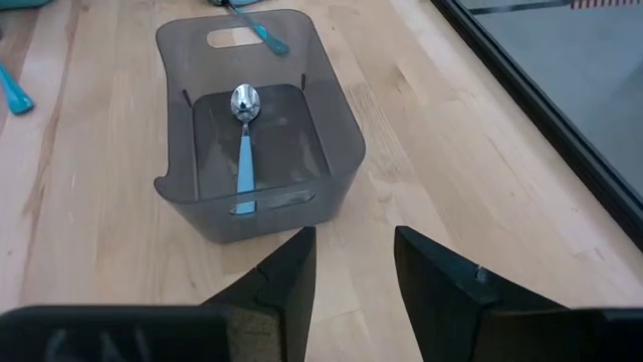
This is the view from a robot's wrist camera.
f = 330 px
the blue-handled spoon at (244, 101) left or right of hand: left
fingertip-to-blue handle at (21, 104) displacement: 0.313 m to the left; 0.016 m up; 0.232 m forward
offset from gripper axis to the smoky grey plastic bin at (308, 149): 0.026 m to the left; 0.026 m down
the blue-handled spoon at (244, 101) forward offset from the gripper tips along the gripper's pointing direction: 0.242 m
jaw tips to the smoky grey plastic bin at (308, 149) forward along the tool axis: 0.214 m
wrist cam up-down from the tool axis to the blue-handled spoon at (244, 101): 0.017 m up
